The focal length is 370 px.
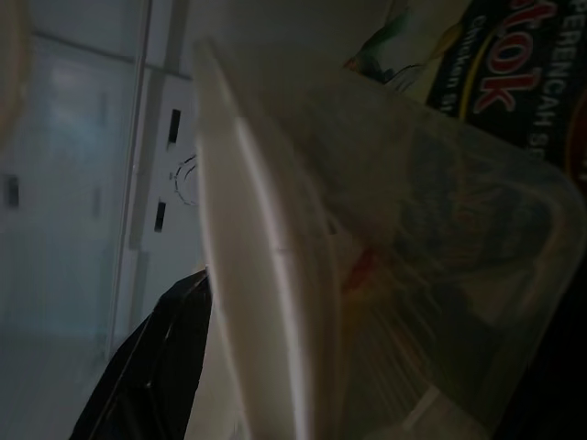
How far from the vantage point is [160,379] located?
0.07 m

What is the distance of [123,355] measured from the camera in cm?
7.1

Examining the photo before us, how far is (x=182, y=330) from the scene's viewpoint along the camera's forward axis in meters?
0.08

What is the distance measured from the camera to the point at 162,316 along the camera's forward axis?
0.08 meters

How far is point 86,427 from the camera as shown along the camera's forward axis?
7.8cm

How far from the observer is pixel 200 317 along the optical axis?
82mm

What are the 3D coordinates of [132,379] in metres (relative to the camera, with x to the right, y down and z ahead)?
(-0.029, 0.029, 0.066)

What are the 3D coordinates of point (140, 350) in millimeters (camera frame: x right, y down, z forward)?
(-29, 26, 70)

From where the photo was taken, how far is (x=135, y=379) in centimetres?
6.6

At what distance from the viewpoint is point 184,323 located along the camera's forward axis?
0.08 metres

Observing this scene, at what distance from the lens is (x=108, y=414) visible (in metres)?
0.07
